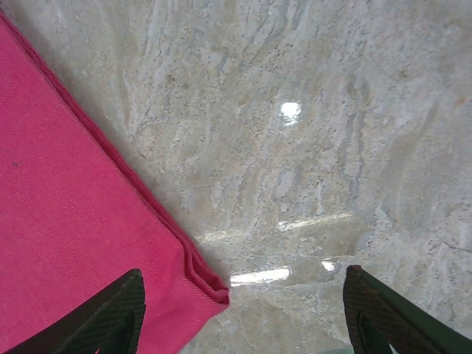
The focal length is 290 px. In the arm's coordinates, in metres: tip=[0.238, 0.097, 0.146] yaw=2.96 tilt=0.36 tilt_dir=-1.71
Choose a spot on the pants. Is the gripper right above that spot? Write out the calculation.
Pants: at (66, 222)
Where the gripper would land: (245, 205)
Gap right in the image ≈ -0.143 m
Gap up in the image ≈ -0.010 m
Image right, in the arm's axes = (cos(yaw), sin(yaw)) = (cos(2.96), sin(2.96)) = (-0.984, 0.181)
Image up, in the arm's axes = (-sin(yaw), cos(yaw)) = (-0.181, -0.984)
Move = gap right * image right + gap up * image up = -0.143 * (-0.984, 0.181) + (-0.010) * (-0.181, -0.984) = (0.143, -0.016) m
Target = tip + move = (0.238, 0.097) + (0.143, -0.016) = (0.381, 0.081) m
Distance to move = sqrt(0.143^2 + (-0.016)^2) = 0.144 m
Lined up (within 0.02 m)? 0.144 >= 0.02, so no
